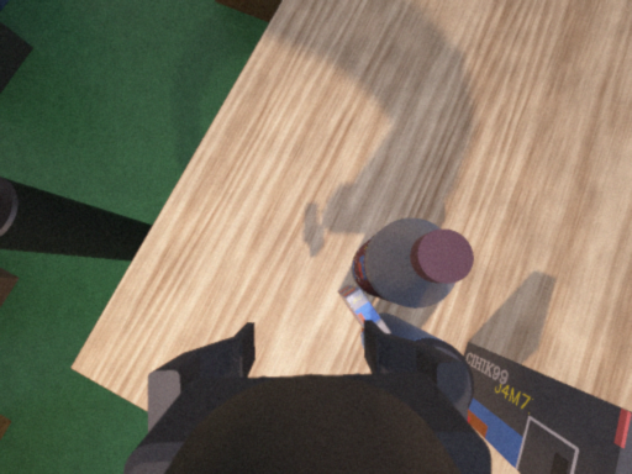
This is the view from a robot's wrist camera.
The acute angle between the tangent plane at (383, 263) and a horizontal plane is 58 degrees.
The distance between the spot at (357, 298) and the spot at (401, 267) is 46 millimeters.
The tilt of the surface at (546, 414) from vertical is 0 degrees.
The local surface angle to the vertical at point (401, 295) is 31 degrees.
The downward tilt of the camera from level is 81 degrees.
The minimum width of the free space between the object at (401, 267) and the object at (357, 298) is 9 millimeters.
